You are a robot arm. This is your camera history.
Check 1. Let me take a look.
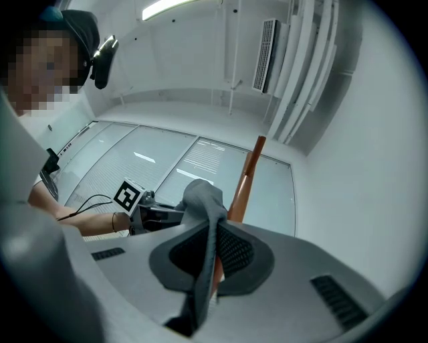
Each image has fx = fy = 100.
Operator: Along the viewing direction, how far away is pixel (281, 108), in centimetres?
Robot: 85.5 cm.
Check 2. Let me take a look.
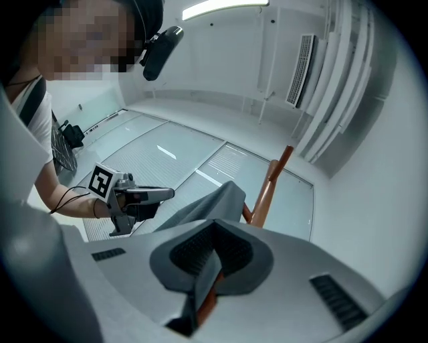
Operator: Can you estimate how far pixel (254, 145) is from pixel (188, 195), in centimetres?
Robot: 89.0 cm.
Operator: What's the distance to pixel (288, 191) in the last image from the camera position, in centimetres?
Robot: 76.0 cm.
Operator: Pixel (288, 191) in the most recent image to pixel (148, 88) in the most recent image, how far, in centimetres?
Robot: 452.2 cm.
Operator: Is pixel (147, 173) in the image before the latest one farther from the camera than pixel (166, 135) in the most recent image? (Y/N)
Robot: N.
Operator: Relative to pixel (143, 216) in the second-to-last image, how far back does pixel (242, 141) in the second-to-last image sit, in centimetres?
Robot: 87.7 cm.
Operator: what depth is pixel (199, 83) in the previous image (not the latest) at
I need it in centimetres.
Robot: 141.2 cm.
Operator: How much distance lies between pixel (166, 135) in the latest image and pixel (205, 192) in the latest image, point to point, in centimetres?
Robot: 95.0 cm.
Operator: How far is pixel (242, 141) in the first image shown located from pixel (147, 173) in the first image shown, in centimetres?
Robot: 99.8 cm.
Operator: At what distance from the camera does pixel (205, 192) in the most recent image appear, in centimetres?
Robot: 72.9 cm.
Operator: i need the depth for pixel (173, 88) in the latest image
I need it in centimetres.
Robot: 208.6 cm.
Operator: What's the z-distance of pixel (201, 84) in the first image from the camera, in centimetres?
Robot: 142.0 cm.
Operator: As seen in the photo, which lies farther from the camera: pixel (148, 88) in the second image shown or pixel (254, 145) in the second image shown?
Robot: Pixel (148, 88) in the second image shown.
